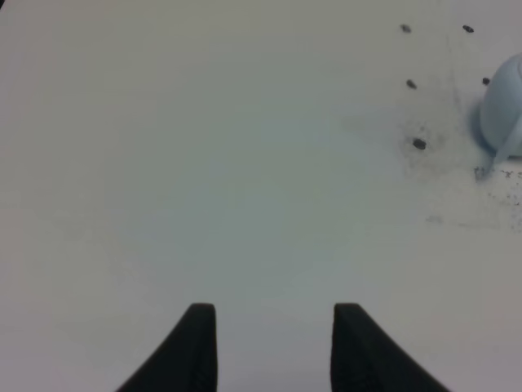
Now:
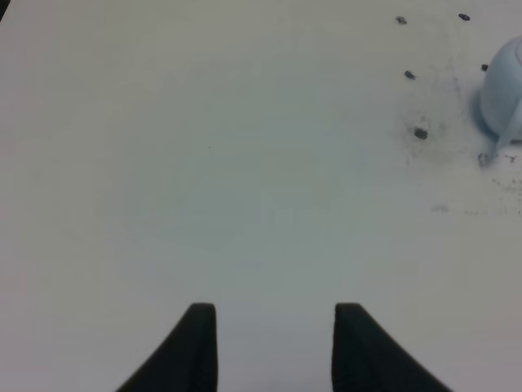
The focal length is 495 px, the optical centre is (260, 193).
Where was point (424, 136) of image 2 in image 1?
[422, 147]
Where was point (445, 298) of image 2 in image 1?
[436, 309]
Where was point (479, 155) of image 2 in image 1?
[476, 169]
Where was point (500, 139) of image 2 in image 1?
[497, 154]
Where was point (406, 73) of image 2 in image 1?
[408, 81]
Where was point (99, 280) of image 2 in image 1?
[94, 274]
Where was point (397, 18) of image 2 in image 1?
[402, 26]
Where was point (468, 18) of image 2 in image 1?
[472, 30]
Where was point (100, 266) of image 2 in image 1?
[95, 260]
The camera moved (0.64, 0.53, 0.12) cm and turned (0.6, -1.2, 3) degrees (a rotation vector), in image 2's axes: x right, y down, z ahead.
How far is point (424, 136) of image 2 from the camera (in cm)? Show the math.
Match in image 1: (422, 147)
Lens distortion: small
Corrected for the turn = (422, 147) rotated by (-0.6, 1.2, -3) degrees = (431, 143)
Disparity in x = 431 - 424 = 7 px, too small to triangulate
Estimated depth ≈ 40.6 cm
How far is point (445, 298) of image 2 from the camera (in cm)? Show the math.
Match in image 1: (436, 309)
Lens distortion: small
Corrected for the turn = (436, 309) rotated by (-0.6, 1.2, -3) degrees = (454, 306)
Disparity in x = 454 - 445 = 9 px, too small to triangulate
Estimated depth ≈ 33.0 cm
